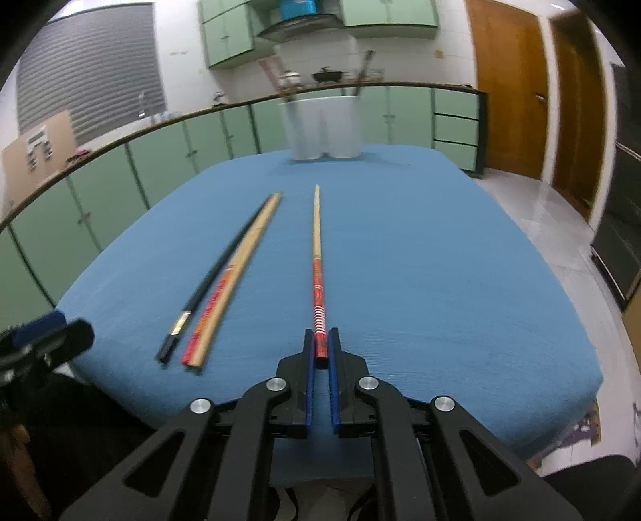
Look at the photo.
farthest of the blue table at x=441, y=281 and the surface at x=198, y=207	surface at x=198, y=207
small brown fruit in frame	False
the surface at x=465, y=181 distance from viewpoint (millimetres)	301
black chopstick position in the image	x=212, y=277
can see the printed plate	False
